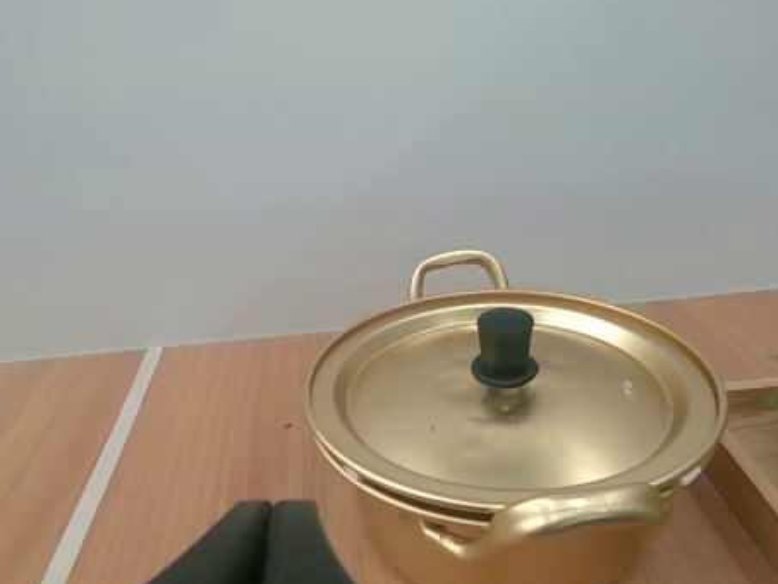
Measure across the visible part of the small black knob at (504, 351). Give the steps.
Physical size: about 3.3 cm
Endpoints: (504, 308), (504, 387)
Size in pixels = 387 - 308 = 79 px
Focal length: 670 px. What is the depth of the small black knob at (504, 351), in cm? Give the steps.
Depth = focal length * physical size / size in pixels = 670 * 3.3 / 79 = 28.0 cm
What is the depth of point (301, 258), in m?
0.472
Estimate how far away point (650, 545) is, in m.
0.297
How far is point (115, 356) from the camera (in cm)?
50.3
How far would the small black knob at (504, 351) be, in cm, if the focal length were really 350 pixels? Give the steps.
Depth = focal length * physical size / size in pixels = 350 * 3.3 / 79 = 14.6 cm
